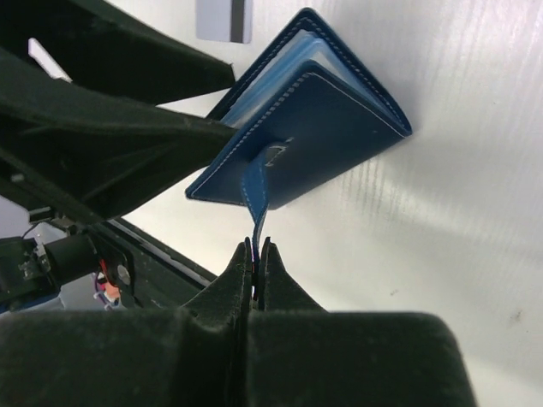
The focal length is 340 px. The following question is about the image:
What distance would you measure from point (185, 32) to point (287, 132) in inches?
6.17

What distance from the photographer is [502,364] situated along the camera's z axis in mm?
176

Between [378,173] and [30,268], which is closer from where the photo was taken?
[378,173]

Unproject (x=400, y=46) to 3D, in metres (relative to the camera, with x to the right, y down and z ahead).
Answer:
(0.063, -0.077, 0.164)

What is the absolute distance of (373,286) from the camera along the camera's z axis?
214mm

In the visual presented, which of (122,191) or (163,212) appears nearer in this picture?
(122,191)

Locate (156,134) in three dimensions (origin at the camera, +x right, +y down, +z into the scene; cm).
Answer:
(-4.6, -2.7, 13.4)

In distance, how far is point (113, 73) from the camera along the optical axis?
0.17m

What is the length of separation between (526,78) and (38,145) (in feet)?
0.63

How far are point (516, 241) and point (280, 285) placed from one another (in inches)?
5.06

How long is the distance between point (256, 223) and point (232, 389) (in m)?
0.08

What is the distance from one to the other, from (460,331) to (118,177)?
19.6 centimetres

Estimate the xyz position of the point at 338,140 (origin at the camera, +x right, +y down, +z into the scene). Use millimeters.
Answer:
(33, -31, 166)

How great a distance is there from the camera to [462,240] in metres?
0.17

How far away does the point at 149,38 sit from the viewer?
15.4cm

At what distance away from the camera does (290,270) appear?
10.13 inches

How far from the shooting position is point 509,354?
0.17 metres

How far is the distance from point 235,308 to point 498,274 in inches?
5.88

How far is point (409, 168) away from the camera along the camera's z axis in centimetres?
17.8

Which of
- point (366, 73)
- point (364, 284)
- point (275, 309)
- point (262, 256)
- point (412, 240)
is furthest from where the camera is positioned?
point (364, 284)

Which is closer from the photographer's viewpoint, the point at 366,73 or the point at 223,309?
the point at 223,309

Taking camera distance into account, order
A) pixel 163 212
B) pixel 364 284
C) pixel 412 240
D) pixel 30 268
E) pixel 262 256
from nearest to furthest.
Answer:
pixel 262 256 < pixel 412 240 < pixel 364 284 < pixel 163 212 < pixel 30 268

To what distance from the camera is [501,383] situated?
0.18 metres
